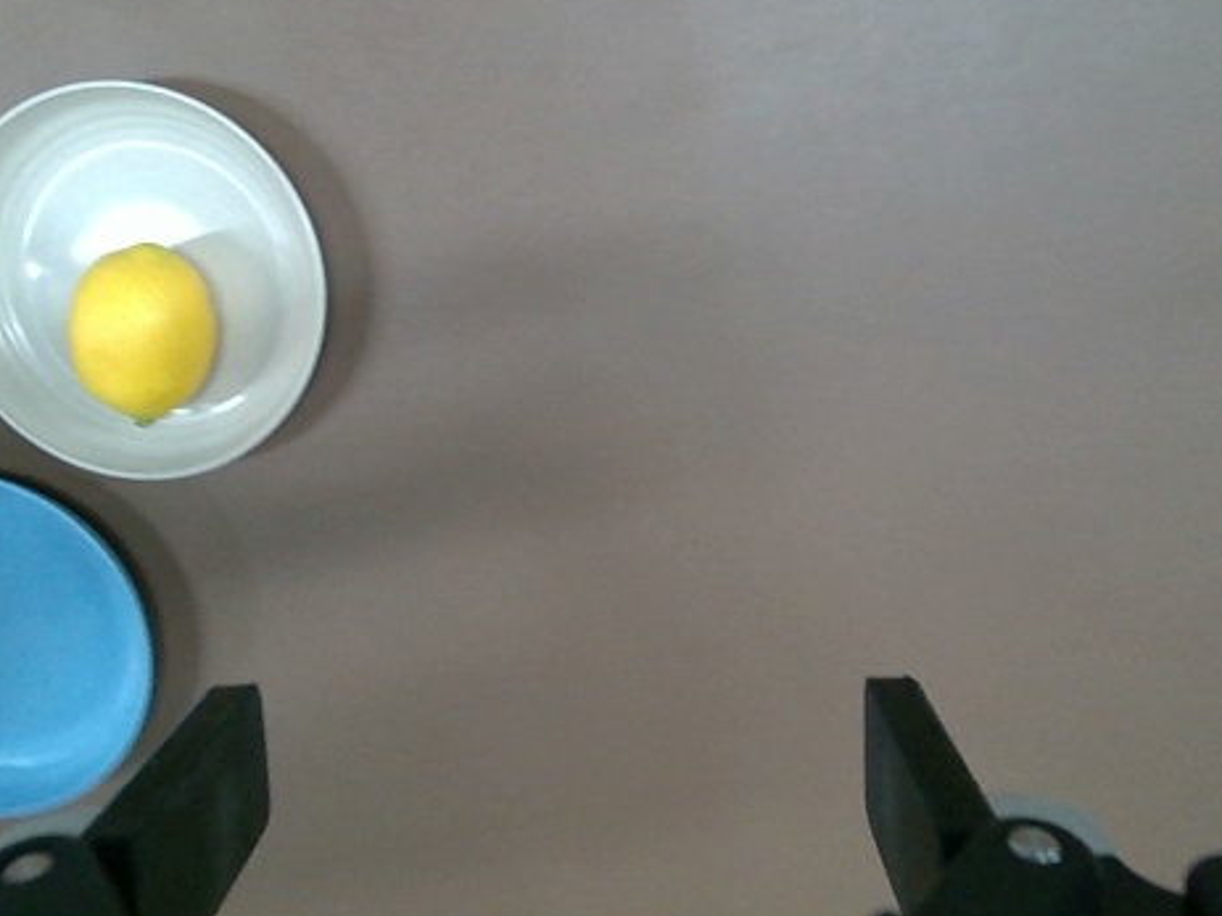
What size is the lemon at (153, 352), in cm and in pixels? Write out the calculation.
Actual size ~ 7.7 cm
Endpoints: (105, 256), (180, 405)
Apparent size = sqrt((180 - 105)**2 + (405 - 256)**2) = 167 px
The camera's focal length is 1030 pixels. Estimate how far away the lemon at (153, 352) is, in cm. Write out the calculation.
Distance from the camera = focal length * actual size / apparent size = 1030 * 7.7 / 167 = 47.5 cm
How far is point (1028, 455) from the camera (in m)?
0.506
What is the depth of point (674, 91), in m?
0.490
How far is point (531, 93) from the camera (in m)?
0.495
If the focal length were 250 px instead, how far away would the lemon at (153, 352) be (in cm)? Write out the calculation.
Distance from the camera = focal length * actual size / apparent size = 250 * 7.7 / 167 = 11.5 cm
